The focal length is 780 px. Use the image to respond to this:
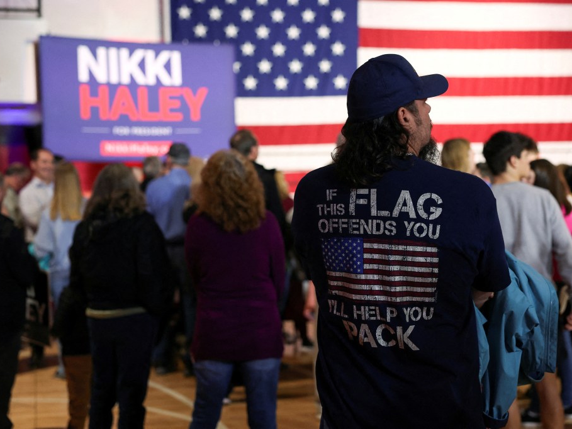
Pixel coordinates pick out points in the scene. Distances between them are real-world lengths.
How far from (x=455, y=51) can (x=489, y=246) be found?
861 centimetres

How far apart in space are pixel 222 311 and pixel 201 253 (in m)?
0.28

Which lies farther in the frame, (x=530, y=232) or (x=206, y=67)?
(x=206, y=67)

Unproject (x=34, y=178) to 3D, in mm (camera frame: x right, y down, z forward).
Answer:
(-2262, -326, 7070)

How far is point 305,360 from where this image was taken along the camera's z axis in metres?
6.97

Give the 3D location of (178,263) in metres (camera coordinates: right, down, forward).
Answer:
(-0.88, 0.40, 6.39)

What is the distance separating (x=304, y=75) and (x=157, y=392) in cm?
501

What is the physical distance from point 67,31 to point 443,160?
6.69 meters

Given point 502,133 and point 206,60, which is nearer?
point 502,133

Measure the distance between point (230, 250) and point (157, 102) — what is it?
5.02 metres

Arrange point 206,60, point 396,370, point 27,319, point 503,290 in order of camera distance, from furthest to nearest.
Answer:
point 206,60 → point 27,319 → point 503,290 → point 396,370

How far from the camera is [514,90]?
10124mm

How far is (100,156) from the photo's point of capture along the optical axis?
787cm

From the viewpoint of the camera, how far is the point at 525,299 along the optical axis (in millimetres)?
2328

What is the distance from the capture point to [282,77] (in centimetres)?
963

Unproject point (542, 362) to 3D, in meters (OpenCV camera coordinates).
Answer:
(0.82, 0.48, 2.50)

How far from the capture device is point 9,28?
912cm

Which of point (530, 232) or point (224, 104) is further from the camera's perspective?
point (224, 104)

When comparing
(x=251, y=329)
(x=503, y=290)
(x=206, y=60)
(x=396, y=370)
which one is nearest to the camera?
(x=396, y=370)

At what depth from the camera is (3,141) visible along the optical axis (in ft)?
32.1

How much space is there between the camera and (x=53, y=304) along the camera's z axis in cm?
612

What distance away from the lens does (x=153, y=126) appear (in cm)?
822

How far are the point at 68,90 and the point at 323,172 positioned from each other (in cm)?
623
